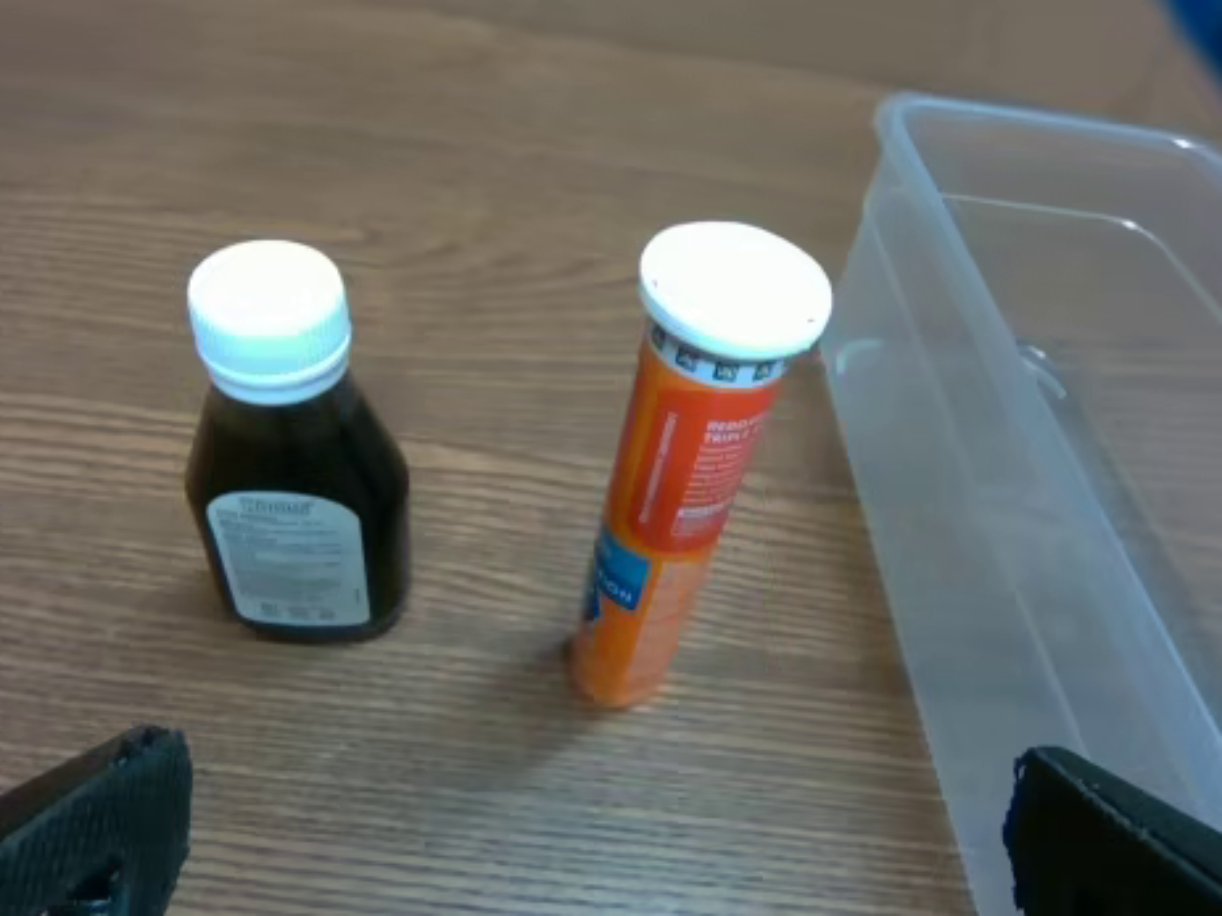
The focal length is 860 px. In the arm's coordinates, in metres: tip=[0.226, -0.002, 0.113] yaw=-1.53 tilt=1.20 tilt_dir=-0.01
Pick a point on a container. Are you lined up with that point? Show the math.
Container: at (737, 296)
Going straight down, the gripper lands: below the image
Gap right in the image ≈ 0.022 m
Gap up in the image ≈ 0.079 m
Image right, in the arm's axes = (cos(yaw), sin(yaw)) = (cos(-1.53), sin(-1.53)) = (0.041, -0.999)
Image up, in the arm's axes = (-sin(yaw), cos(yaw)) = (0.999, 0.041)
Move = gap right × image right + gap up × image up = 0.022 × (0.041, -0.999) + 0.079 × (0.999, 0.041) = (0.080, -0.019) m
Target = tip + move = (0.226, -0.002) + (0.080, -0.019) = (0.306, -0.021) m
Distance to move = √(0.080² + (-0.019)²) = 0.082 m
Lined up (within 0.02 m)? 0.082 ≥ 0.02, so no
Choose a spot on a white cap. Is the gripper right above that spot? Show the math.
White cap: at (267, 296)
Going straight down, the gripper lands: below the image
Gap right in the image ≈ -0.062 m
Gap up in the image ≈ 0.097 m
Image right, in the arm's axes = (cos(yaw), sin(yaw)) = (cos(-1.53), sin(-1.53)) = (0.041, -0.999)
Image up, in the arm's axes = (-sin(yaw), cos(yaw)) = (0.999, 0.041)
Move = gap right × image right + gap up × image up = -0.062 × (0.041, -0.999) + 0.097 × (0.999, 0.041) = (0.094, 0.066) m
Target = tip + move = (0.226, -0.002) + (0.094, 0.066) = (0.320, 0.064) m
Distance to move = √(0.094² + 0.066²) = 0.115 m
Lined up (within 0.02 m)? 0.115 ≥ 0.02, so no
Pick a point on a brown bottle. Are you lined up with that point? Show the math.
Brown bottle: at (296, 468)
Going straight down, the gripper lands: below the image
Gap right in the image ≈ -0.058 m
Gap up in the image ≈ 0.086 m
Image right, in the arm's axes = (cos(yaw), sin(yaw)) = (cos(-1.53), sin(-1.53)) = (0.041, -0.999)
Image up, in the arm's axes = (-sin(yaw), cos(yaw)) = (0.999, 0.041)
Move = gap right × image right + gap up × image up = -0.058 × (0.041, -0.999) + 0.086 × (0.999, 0.041) = (0.084, 0.061) m
Target = tip + move = (0.226, -0.002) + (0.084, 0.061) = (0.310, 0.059) m
Distance to move = √(0.084² + 0.061²) = 0.104 m
Lined up (within 0.02 m)? 0.104 ≥ 0.02, so no
